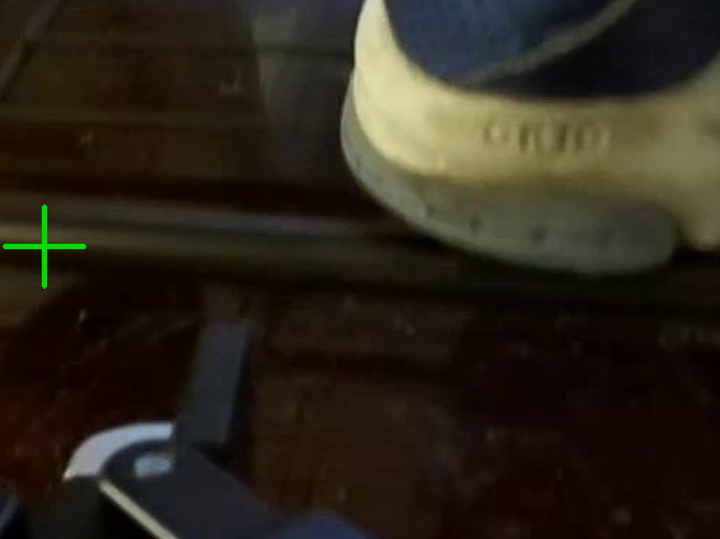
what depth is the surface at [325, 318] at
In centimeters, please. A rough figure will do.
38cm
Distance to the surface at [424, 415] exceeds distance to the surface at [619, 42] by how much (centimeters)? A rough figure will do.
18cm
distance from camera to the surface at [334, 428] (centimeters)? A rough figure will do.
35cm
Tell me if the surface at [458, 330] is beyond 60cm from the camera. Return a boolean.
false
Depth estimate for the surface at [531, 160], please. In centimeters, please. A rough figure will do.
18cm
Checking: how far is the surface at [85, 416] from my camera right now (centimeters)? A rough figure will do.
36cm
